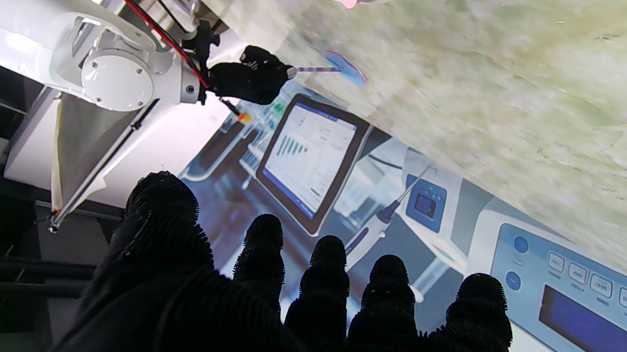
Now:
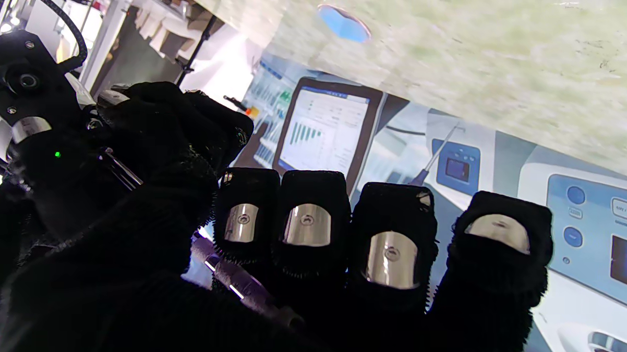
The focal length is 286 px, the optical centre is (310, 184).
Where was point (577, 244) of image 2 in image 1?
[516, 287]
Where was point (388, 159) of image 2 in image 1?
[365, 185]
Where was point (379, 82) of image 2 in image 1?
[367, 115]
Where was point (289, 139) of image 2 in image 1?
[276, 150]
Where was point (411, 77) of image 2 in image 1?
[395, 119]
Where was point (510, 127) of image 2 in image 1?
[473, 177]
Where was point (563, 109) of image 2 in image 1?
[513, 174]
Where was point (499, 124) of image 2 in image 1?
[465, 173]
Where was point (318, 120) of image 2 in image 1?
[307, 137]
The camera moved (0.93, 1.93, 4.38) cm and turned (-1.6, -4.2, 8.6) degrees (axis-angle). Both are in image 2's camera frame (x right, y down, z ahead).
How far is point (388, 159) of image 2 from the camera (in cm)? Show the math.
Match in image 1: (365, 185)
Lens distortion: small
Corrected for the turn = (365, 185) rotated by (1.6, 4.2, -8.6) degrees = (386, 167)
Disparity in y = 167 - 159 = 8 px, too small to triangulate
Depth: about 72.9 cm
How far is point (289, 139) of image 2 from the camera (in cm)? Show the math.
Match in image 1: (276, 150)
Lens distortion: small
Corrected for the turn = (276, 150) rotated by (1.6, 4.2, -8.6) degrees = (292, 146)
Disparity in y = 146 - 139 = 7 px, too small to triangulate
Depth: about 99.8 cm
